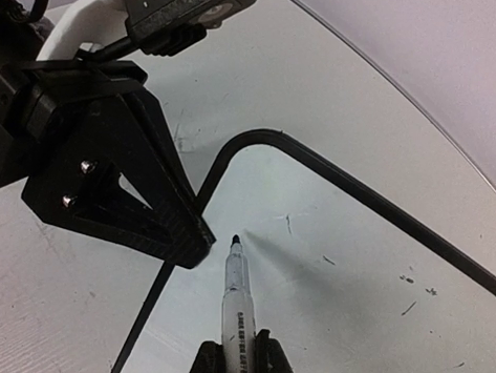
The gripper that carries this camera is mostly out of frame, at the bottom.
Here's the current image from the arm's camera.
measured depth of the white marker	0.11 metres
